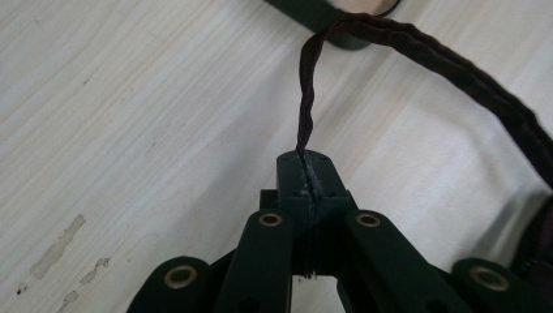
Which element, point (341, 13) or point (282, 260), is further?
point (341, 13)

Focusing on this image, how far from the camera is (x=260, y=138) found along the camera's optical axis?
0.16 m

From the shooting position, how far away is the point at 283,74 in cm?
16.4

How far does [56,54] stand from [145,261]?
13.6 cm

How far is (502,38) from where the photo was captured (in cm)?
16.5

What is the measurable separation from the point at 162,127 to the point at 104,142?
0.111 feet

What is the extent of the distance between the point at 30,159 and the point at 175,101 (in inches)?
3.48

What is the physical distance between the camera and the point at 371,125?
158 mm

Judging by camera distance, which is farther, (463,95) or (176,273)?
(463,95)

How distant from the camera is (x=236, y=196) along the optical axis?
153 mm

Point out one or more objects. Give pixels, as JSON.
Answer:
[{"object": "strap", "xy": [307, 98]}]

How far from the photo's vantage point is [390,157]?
0.15m

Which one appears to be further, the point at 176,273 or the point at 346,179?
the point at 346,179

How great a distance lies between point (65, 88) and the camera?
166mm

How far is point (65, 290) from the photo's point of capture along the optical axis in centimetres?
14.7

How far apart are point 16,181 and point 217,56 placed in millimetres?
134

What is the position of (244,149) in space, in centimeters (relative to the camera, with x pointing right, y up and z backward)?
(-1.7, 0.4, -15.7)

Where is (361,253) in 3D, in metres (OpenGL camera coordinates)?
(0.020, -0.022, -0.064)
